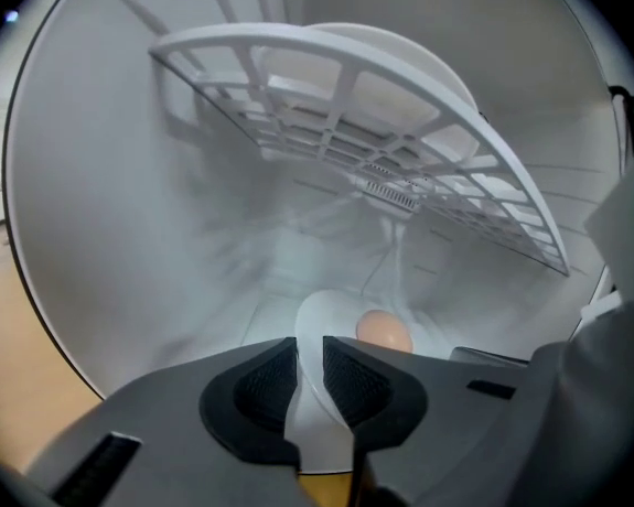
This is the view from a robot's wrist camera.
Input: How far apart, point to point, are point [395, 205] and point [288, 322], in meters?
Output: Estimated: 0.197 meters.
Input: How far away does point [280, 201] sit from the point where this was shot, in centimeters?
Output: The depth is 19.6 centimeters.
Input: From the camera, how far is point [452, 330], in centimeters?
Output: It's 22.0 centimeters away.
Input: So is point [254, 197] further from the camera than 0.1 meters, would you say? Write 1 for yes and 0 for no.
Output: 1
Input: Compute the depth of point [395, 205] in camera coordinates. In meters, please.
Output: Maybe 0.209 meters.
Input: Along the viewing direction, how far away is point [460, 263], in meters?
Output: I'd say 0.235 meters.
